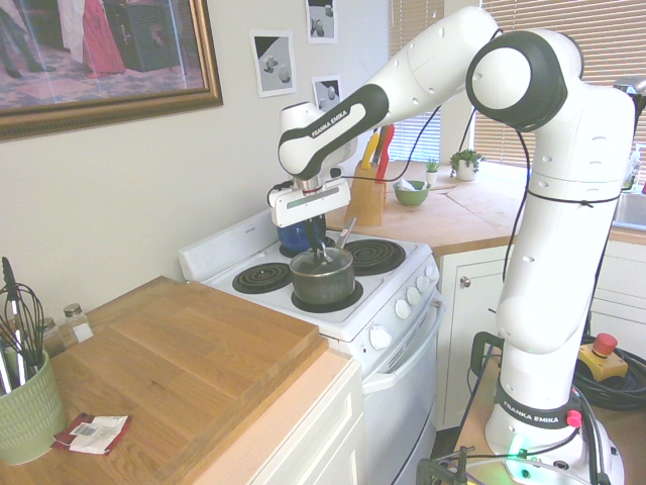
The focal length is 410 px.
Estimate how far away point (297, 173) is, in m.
0.770
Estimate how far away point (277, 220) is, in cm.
91.6
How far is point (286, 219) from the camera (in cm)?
92.5
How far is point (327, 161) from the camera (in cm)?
78.1
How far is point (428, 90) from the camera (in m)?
0.618
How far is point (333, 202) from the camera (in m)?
0.974
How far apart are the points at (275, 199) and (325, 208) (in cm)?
13.0
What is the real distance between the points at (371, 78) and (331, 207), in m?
0.372
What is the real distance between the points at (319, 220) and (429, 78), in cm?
45.2
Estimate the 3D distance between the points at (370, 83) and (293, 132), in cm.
17.3
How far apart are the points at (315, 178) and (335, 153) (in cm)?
11.9
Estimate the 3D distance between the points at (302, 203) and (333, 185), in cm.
8.7
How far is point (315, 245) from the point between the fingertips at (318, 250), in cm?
2.7
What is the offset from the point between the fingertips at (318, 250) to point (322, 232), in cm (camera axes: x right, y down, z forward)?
1.0, -4.2, -2.4
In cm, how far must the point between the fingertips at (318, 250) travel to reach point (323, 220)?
8.0
